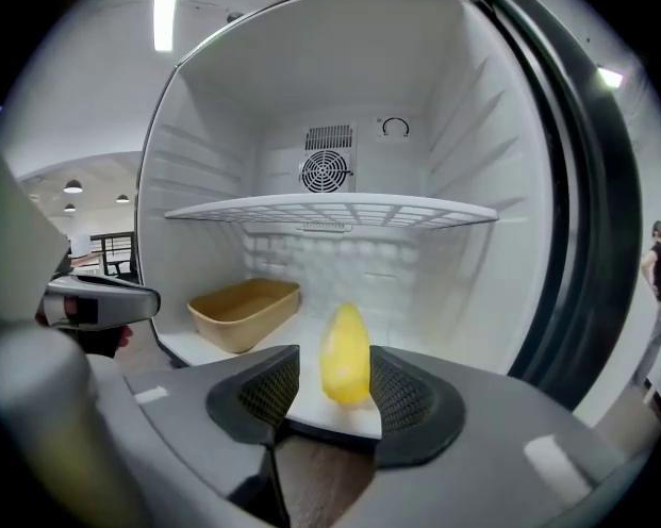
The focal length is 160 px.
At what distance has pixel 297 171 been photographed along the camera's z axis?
28.0 centimetres

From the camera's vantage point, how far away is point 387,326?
24.9 cm

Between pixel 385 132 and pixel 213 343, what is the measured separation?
418mm

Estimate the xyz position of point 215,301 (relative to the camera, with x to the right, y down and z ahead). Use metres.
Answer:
(-0.185, 0.060, 0.226)

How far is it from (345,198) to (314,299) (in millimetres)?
241

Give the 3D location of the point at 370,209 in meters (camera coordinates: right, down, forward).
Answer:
(0.032, -0.044, 0.122)

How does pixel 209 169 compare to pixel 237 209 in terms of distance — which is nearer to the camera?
pixel 237 209

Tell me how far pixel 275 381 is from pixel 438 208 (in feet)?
0.456

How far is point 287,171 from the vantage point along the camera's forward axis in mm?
284

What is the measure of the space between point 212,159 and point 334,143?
218 mm

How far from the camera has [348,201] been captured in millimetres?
104

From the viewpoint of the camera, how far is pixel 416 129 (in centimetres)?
21.2

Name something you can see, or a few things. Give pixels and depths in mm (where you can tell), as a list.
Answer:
- corn (344, 352)
- fan grille (319, 172): 265 mm

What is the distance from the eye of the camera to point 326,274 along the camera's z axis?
0.299 meters

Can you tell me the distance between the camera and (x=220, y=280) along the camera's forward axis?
275mm

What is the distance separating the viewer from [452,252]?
142mm

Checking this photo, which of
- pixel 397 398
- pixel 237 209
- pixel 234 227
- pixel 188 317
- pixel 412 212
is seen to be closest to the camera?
pixel 397 398

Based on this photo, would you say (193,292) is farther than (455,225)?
Yes
